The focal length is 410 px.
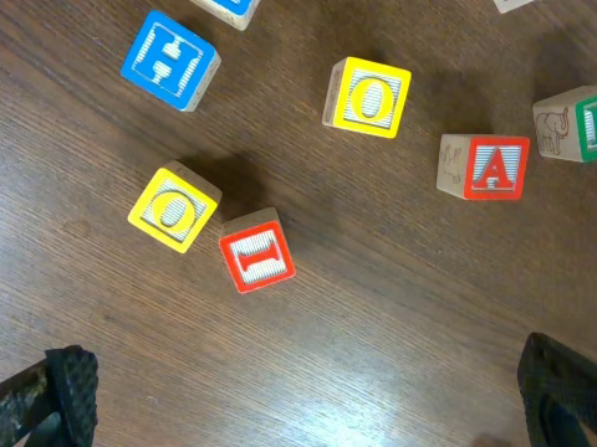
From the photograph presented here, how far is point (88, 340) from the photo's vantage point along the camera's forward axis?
226mm

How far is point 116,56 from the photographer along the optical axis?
0.191m

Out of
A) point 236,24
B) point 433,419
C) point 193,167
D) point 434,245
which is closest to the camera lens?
point 236,24

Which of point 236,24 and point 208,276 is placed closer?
point 236,24

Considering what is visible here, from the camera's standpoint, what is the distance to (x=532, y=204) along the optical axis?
9.12 inches

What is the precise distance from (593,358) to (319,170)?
222 millimetres

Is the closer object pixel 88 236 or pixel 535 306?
pixel 88 236

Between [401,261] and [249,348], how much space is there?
0.335 ft

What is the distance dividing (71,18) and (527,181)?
0.249 meters

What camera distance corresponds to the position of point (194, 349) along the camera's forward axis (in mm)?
234

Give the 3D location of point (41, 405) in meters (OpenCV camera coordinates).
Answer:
(-0.053, 0.037, 0.081)

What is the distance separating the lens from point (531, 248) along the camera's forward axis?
0.784 feet

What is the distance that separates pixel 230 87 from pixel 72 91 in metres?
0.076

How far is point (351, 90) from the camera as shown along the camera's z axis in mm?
176

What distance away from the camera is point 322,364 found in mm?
245

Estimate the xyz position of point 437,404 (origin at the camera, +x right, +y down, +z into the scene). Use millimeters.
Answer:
(90, 117, 261)

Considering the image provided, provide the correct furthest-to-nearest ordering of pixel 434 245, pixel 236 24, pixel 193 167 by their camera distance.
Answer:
pixel 434 245, pixel 193 167, pixel 236 24

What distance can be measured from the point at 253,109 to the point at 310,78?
0.107 ft

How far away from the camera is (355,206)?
0.727ft

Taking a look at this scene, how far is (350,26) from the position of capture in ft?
0.649

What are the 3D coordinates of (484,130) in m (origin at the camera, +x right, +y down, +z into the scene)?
(0.100, -0.050, 0.218)

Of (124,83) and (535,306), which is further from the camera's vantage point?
(535,306)

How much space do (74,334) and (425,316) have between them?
204mm
